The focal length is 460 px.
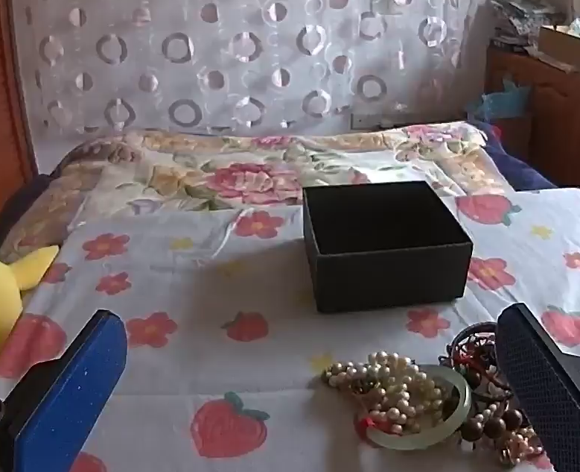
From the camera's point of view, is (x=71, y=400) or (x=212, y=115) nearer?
(x=71, y=400)

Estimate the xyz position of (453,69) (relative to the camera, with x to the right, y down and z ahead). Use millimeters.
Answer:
(848, -846, 2148)

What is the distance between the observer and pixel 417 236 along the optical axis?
45.8cm

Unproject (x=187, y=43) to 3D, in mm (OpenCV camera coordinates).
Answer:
(-492, -888, 1975)

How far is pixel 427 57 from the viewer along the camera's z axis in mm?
2104

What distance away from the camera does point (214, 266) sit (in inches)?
17.16

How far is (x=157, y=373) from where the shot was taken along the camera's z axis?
12.50 inches

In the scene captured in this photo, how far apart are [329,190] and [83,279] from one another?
0.258 m

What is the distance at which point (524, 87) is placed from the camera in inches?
72.85

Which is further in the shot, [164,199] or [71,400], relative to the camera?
[164,199]

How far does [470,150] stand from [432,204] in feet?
3.370

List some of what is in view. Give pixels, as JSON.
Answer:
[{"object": "jade bangle", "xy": [421, 410]}, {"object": "open black box", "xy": [387, 246]}]

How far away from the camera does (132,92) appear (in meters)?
2.055

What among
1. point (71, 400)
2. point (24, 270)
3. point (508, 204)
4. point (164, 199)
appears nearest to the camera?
point (71, 400)

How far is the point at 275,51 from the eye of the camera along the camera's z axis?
2050 mm

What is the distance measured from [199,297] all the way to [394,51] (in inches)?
80.13

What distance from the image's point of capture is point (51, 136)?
209.2 cm

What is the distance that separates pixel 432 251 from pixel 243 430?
0.636 feet
